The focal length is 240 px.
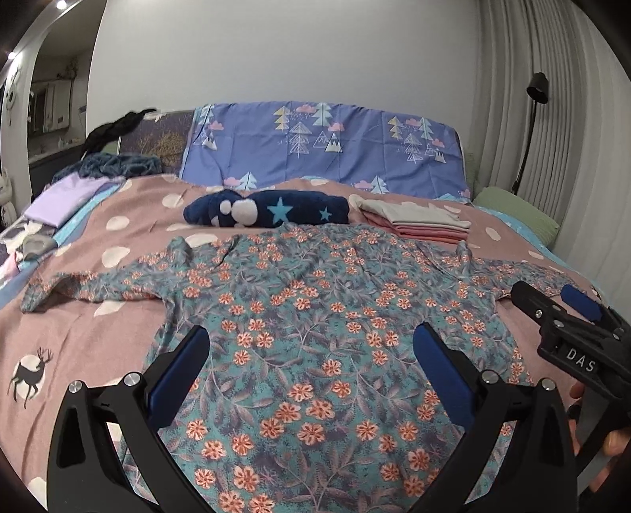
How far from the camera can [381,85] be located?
112.9cm

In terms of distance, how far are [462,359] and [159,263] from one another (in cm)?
40.6

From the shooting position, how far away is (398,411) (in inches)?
6.83

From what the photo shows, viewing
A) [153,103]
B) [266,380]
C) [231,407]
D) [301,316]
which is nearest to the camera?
[231,407]

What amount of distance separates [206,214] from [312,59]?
1.148 m

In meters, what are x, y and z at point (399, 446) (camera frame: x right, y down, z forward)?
(0.068, 0.154, 0.144)

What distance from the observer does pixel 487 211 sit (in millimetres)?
928

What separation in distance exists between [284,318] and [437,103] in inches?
64.56

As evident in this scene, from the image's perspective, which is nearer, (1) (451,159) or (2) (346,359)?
(2) (346,359)

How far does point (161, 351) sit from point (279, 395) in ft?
0.415

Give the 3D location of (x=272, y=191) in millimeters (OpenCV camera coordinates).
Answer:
(-95, -144, 526)

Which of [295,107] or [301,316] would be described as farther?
[295,107]

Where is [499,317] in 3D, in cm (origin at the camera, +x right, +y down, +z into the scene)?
(26.3, 8.7, 26.5)

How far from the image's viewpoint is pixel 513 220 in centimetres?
80.1

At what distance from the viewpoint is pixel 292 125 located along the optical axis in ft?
3.456

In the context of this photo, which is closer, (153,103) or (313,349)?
(313,349)

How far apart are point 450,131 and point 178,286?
154.2cm

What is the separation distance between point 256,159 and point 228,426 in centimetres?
108.3

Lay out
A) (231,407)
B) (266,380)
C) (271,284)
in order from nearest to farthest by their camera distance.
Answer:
(231,407) → (266,380) → (271,284)

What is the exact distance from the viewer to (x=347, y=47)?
1004mm

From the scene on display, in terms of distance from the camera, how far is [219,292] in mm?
286

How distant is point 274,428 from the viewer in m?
0.157

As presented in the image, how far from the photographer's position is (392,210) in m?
0.538
